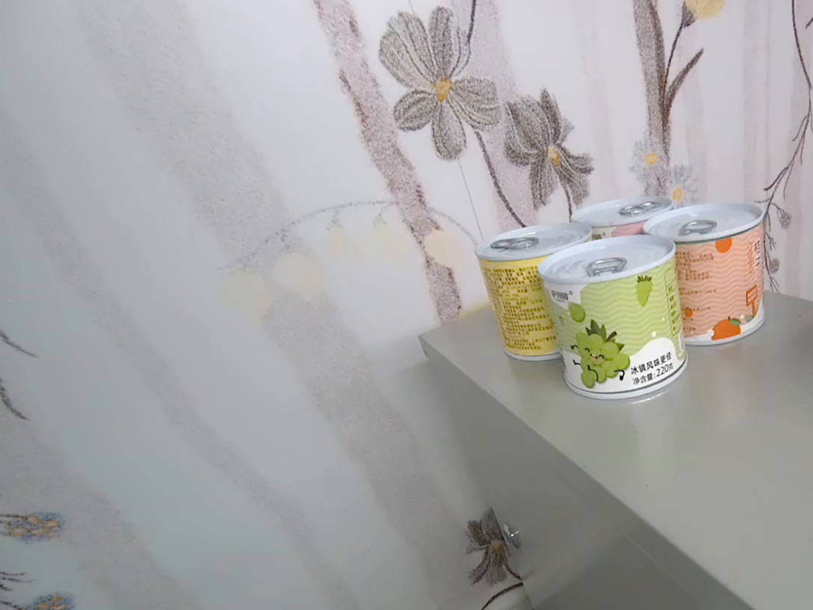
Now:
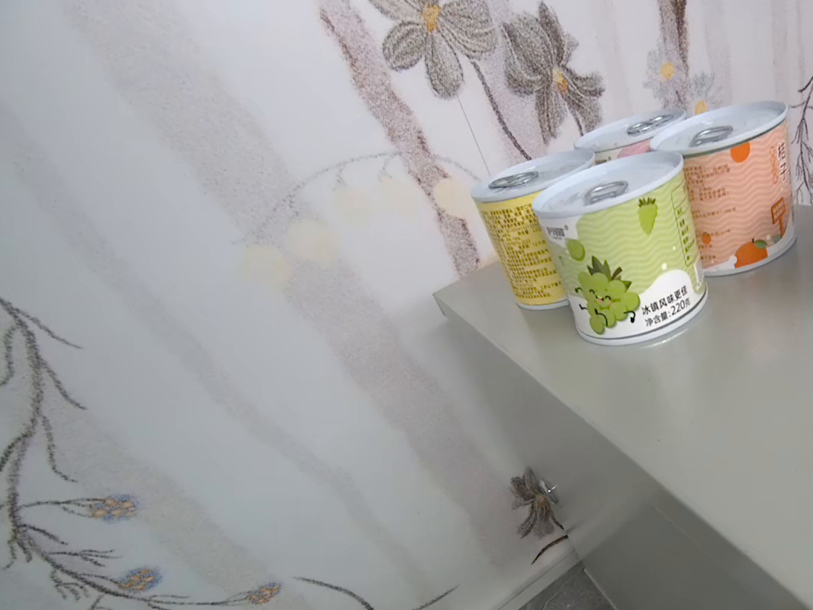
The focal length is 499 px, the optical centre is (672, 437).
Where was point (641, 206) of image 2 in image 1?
[639, 282]
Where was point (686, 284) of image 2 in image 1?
[670, 350]
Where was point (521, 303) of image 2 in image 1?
[510, 352]
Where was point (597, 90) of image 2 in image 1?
[586, 168]
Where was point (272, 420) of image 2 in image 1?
[228, 446]
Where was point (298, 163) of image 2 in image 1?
[296, 201]
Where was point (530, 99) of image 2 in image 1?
[525, 169]
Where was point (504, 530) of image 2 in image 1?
[455, 575]
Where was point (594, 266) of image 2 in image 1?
[592, 328]
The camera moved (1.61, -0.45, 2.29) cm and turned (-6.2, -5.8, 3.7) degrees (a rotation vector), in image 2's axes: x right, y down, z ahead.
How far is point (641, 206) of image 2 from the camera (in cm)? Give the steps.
Match in image 1: (639, 282)
Lens distortion: small, but non-square pixels can throw off triangulation
Estimated depth ≈ 21.3 cm
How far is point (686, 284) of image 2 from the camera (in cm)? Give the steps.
Match in image 1: (670, 350)
Lens distortion: small, but non-square pixels can throw off triangulation
Estimated depth ≈ 24.3 cm
